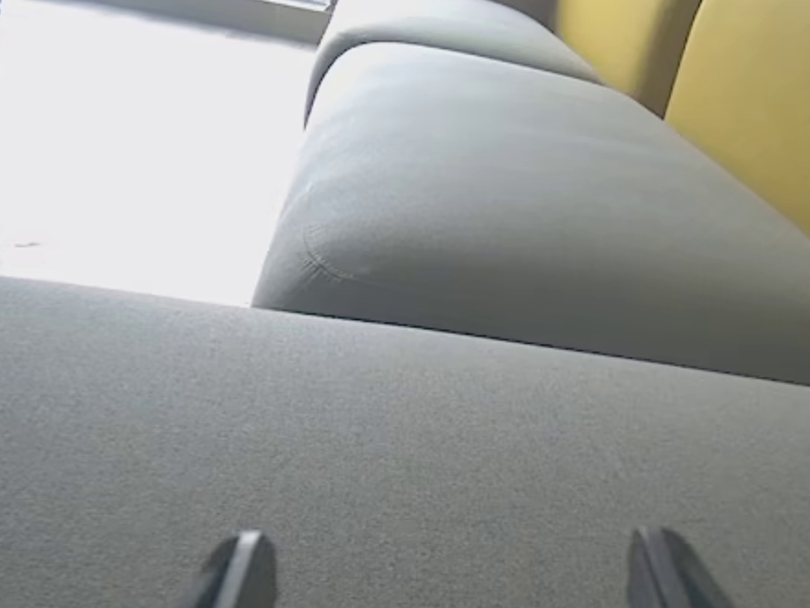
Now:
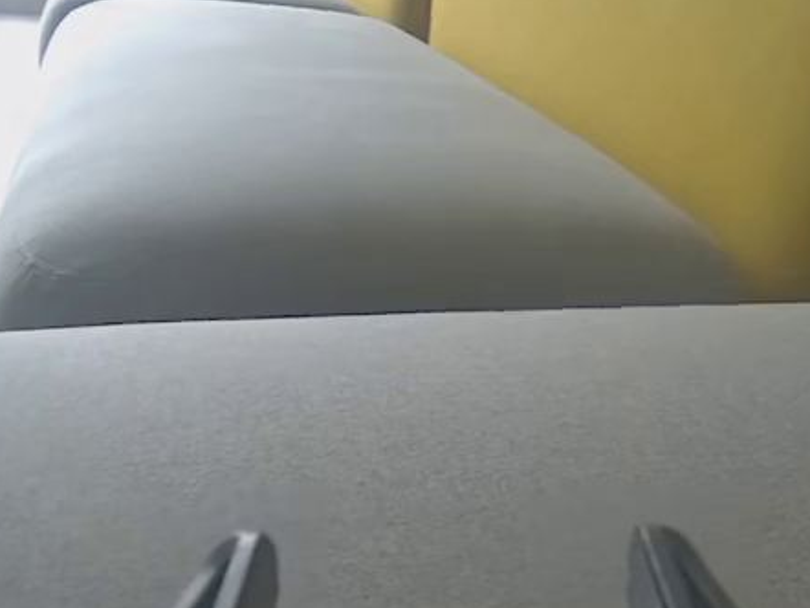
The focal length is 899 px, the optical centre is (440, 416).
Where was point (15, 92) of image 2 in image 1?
[280, 112]
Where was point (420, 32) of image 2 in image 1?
[658, 109]
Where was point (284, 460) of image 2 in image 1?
[546, 451]
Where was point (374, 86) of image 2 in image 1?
[617, 156]
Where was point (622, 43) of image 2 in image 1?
out of view
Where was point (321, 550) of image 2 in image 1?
[574, 520]
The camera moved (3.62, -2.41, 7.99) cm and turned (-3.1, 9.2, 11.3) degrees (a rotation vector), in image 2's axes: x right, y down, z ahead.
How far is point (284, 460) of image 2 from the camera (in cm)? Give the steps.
Same point in image 1: (546, 451)
Lens distortion: small
With the camera's turn undone = (546, 451) rotated by (3.1, -9.2, -11.3) degrees = (402, 395)
Parallax in x = 402 - 284 = 118 px
Pixels from centre = 402 - 440 = -38 px
Depth = (focal length * move right - pixels from centre * move ahead) / parallax = (899 * 3.62 - (-38) * 7.99) / 118 = (3254.38 - (-303.62)) / 118 = 3558 / 118 = 30.2 cm
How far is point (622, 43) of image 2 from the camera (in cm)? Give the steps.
Same point in image 1: out of view, so can't triangulate
Depth by eye ≈ 91.9 cm
